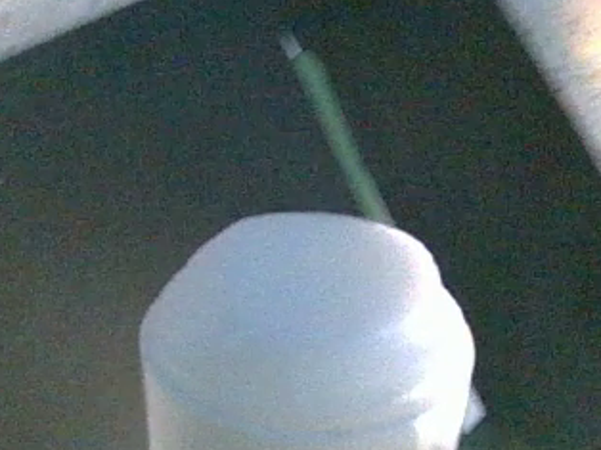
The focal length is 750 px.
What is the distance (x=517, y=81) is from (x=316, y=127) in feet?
0.16

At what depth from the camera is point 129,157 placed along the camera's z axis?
15.6 centimetres

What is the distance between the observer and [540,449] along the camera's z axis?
0.22 m

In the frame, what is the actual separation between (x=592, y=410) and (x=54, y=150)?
0.16 metres

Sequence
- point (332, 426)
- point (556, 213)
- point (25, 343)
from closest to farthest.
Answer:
point (332, 426) < point (25, 343) < point (556, 213)

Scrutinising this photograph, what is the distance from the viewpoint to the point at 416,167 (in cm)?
19.9

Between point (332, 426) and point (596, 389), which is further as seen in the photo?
point (596, 389)

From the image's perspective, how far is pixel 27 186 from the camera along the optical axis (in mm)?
144

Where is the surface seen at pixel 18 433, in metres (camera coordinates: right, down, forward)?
(-0.055, 0.041, 0.141)

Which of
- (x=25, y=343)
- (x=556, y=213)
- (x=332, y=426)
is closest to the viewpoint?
(x=332, y=426)

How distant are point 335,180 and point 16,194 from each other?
77mm

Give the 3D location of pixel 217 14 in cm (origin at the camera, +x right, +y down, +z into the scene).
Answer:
(-1.9, -4.6, 16.9)

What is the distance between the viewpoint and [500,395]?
0.22 meters

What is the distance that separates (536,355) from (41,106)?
14.5cm

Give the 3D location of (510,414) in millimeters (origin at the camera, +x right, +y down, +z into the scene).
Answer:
(63, 57, 221)

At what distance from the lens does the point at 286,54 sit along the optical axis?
17.9cm

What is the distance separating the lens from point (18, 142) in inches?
5.65

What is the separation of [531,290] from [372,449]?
0.17 meters

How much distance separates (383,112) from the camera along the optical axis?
0.20 metres

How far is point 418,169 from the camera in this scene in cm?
19.9

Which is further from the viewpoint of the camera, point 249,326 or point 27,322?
point 27,322

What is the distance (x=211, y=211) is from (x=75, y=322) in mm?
39

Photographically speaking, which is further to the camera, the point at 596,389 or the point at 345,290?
the point at 596,389
